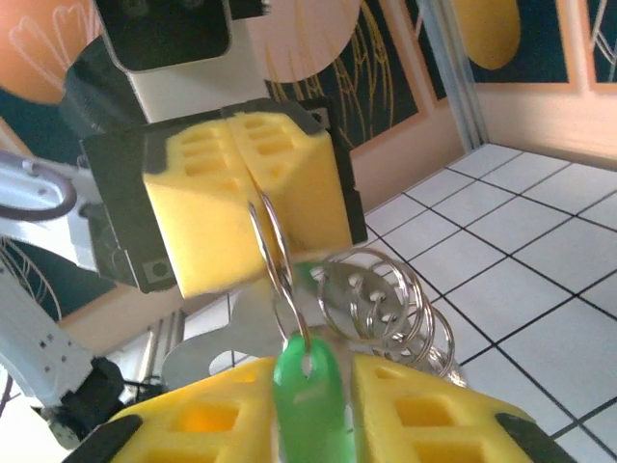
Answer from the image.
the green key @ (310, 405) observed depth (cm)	8.0
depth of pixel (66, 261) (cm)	71.5
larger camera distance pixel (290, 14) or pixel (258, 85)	pixel (290, 14)
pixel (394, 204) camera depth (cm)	73.9
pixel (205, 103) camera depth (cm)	15.0
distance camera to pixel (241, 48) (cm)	14.4
